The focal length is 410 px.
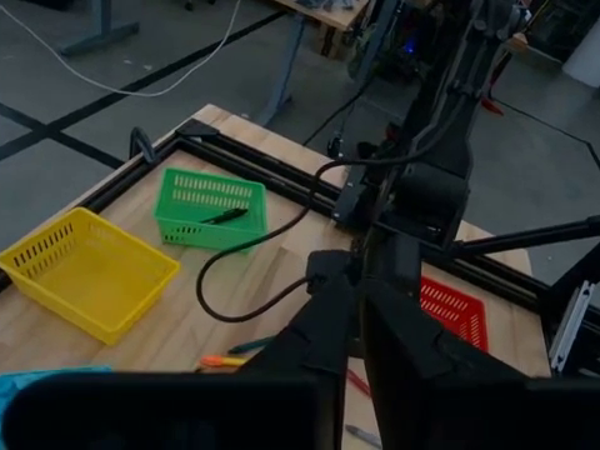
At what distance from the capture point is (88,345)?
449 millimetres

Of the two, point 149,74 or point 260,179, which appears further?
point 149,74

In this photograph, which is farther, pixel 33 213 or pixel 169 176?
pixel 33 213

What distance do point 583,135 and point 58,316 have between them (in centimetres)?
548.4

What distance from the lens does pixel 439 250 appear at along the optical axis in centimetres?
38.8

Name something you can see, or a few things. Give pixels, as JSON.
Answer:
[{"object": "dark pen", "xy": [221, 218]}]

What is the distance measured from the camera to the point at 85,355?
1.446 ft

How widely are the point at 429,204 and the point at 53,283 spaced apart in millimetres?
434

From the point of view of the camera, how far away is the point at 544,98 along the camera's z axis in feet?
16.099

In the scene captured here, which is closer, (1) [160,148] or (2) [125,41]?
(1) [160,148]

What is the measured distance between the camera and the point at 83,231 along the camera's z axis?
20.48 inches

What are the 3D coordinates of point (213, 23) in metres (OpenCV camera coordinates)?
(-0.750, -1.755, 3.568)

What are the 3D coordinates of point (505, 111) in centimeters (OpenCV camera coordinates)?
(221.4, -121.8, 422.1)

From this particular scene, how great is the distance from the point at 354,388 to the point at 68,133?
202.9 cm

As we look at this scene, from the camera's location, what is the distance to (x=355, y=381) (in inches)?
20.05

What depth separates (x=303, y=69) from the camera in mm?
3333

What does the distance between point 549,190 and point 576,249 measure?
729 millimetres

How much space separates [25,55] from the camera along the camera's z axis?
238.2 centimetres
